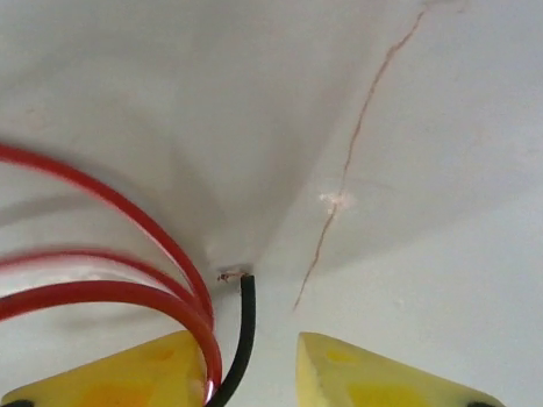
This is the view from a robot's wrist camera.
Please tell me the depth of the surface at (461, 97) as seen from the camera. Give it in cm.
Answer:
around 9.6cm
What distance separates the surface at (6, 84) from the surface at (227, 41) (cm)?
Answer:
around 4.0cm
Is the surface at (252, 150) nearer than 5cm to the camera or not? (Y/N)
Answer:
N
